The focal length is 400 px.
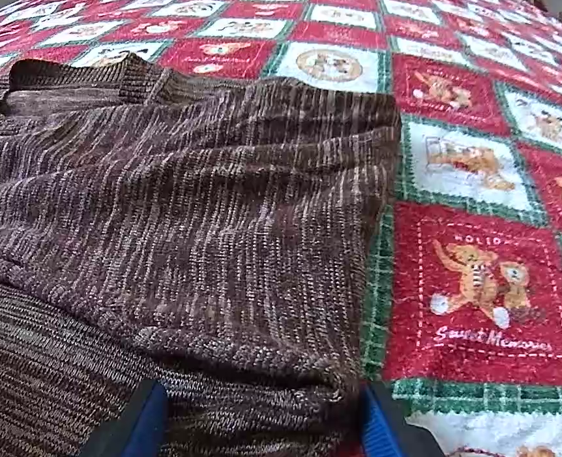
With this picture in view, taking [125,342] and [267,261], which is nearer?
[125,342]

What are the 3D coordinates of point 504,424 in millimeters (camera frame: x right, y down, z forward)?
(77, 62, 108)

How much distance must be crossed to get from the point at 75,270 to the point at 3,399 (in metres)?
0.054

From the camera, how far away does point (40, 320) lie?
0.121 m

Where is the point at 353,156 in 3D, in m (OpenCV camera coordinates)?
(0.033, -0.033, 0.179)

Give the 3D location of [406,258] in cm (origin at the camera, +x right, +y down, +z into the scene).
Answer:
(5.1, 1.1, 15.8)

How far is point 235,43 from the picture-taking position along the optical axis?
322 millimetres

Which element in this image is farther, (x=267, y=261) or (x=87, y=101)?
(x=87, y=101)

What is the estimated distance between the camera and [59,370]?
4.29 inches

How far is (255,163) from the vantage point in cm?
16.9

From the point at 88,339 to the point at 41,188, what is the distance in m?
0.084

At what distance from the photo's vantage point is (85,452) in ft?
0.225

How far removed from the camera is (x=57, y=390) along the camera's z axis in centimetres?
10.4

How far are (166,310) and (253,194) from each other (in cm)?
6.0

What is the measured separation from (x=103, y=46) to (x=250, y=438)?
0.374 metres

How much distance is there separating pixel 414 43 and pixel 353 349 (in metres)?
0.368

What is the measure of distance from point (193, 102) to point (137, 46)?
0.154 m

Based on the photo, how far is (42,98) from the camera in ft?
0.833

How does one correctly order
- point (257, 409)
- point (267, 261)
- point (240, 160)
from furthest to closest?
point (240, 160) → point (267, 261) → point (257, 409)

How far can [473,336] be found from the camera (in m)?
0.132

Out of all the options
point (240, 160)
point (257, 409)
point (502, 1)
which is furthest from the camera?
point (502, 1)

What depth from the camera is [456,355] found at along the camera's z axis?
0.415ft

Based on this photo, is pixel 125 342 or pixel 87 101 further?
pixel 87 101
